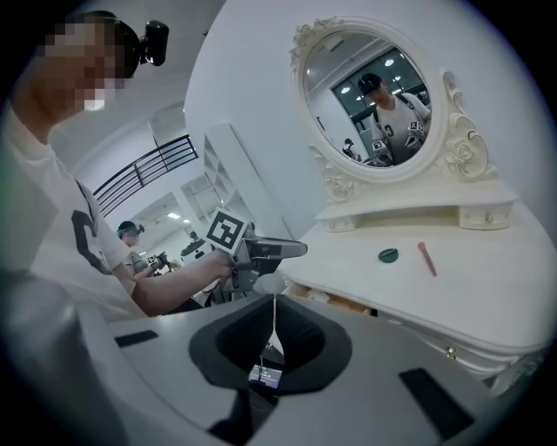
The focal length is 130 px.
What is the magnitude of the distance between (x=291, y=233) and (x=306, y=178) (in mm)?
663

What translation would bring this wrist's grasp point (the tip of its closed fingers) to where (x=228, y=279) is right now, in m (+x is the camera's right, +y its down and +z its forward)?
(-0.094, 0.054, 0.156)

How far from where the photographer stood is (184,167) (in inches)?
101.42

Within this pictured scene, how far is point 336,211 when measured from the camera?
1.887ft

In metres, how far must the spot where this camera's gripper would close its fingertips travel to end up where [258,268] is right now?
0.146

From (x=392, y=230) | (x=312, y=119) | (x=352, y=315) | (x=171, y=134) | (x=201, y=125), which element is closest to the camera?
(x=352, y=315)

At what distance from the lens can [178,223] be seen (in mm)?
3361

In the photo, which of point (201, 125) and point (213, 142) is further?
point (201, 125)

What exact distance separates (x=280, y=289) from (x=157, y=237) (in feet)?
12.899

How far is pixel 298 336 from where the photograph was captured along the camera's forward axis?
7.3 centimetres

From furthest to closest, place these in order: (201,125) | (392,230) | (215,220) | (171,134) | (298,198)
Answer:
(171,134) > (201,125) > (298,198) > (392,230) > (215,220)

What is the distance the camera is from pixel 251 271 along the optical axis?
24.5 cm

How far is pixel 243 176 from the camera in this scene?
3.663 ft

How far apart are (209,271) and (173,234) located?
4.175m

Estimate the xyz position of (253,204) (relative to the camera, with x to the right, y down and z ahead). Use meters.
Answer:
(-0.197, -0.225, 1.160)

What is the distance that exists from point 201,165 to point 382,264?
3.629m

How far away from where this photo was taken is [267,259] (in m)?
0.243

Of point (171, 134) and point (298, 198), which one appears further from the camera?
point (171, 134)

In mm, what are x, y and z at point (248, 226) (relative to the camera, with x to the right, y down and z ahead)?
(-48, -6, 228)

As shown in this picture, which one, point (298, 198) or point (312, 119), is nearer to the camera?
point (312, 119)

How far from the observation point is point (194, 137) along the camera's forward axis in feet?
7.196

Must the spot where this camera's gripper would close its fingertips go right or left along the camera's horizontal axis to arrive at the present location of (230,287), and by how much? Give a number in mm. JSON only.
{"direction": "left", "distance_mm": 86}

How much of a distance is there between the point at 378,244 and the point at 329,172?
0.389 metres

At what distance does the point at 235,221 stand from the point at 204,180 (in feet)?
11.451

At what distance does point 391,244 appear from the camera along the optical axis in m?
0.329

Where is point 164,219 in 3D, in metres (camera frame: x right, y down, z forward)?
(-3.234, -0.274, 3.165)

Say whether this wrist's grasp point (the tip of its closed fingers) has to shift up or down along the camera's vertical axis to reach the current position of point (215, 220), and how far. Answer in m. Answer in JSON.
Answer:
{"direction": "up", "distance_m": 0.068}
